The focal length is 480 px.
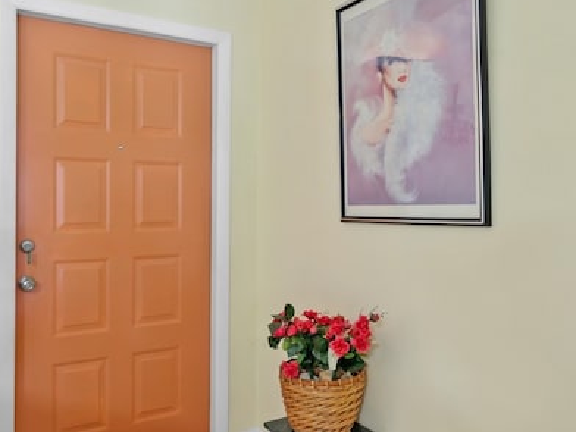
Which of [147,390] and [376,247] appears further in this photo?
[147,390]

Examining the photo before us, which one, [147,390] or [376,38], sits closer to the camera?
[376,38]

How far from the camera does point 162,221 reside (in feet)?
7.26

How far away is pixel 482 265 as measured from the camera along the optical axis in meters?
1.40

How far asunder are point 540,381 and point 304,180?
3.85 feet

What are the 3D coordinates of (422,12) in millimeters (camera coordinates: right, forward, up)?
(408, 1552, 626)

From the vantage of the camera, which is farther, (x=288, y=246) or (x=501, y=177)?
(x=288, y=246)

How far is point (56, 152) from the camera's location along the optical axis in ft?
6.38

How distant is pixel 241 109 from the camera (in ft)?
7.85

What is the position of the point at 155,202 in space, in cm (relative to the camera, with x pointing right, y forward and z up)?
(-62, 219, 6)

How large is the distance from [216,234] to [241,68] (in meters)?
0.83

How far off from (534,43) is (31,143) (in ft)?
5.80

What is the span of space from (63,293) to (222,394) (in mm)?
902

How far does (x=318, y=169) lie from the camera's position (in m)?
2.05

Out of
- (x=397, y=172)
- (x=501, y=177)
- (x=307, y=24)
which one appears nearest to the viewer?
(x=501, y=177)

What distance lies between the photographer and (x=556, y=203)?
124 cm

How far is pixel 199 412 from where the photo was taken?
7.62ft

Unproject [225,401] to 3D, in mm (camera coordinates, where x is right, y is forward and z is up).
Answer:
(-309, 2320, -909)

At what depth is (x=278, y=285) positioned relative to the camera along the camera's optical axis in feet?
7.50

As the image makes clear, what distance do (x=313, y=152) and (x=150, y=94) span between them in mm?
793

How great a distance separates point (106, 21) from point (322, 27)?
35.8 inches

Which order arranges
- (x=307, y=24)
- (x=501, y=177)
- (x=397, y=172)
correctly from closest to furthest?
(x=501, y=177), (x=397, y=172), (x=307, y=24)

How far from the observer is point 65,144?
6.45ft
